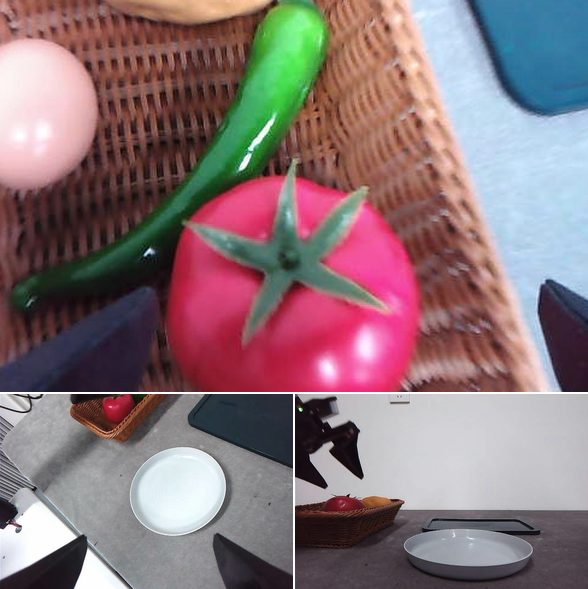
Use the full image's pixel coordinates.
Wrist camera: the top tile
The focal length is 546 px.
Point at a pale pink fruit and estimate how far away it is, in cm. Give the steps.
Location: (28, 112)
Edges: (28, 39), (28, 189)
Size in pixels = 189 - 39 = 150 px
Physical size: about 5.4 cm
Depth = focal length * physical size / size in pixels = 546 * 5.4 / 150 = 19.7 cm
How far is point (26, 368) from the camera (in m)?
0.09
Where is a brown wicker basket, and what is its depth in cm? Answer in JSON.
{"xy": [438, 168], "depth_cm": 19.6}
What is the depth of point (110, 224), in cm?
21.8
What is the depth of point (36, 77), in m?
0.19
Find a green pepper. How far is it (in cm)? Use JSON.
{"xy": [239, 135], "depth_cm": 21.1}
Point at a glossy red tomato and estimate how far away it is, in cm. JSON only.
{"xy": [294, 304], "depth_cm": 15.2}
